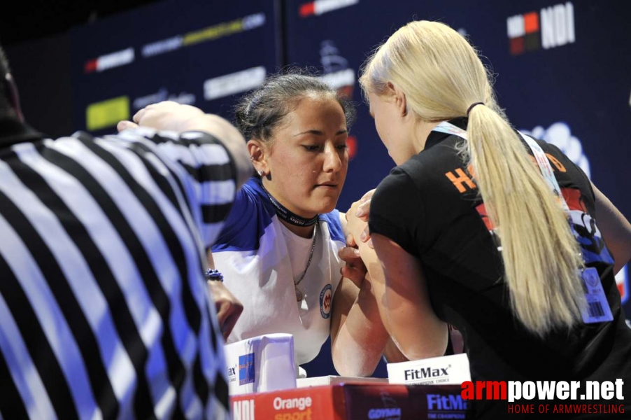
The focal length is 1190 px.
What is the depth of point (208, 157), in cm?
157.9
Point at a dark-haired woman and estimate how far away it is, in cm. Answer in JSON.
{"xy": [296, 227], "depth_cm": 257.6}
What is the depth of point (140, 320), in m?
1.49
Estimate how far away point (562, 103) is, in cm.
326.2
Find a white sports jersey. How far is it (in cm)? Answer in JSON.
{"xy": [274, 275], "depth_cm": 247.3}
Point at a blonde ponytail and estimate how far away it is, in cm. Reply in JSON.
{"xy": [494, 168], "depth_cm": 191.2}
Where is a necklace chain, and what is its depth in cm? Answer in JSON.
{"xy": [307, 267], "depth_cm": 256.5}
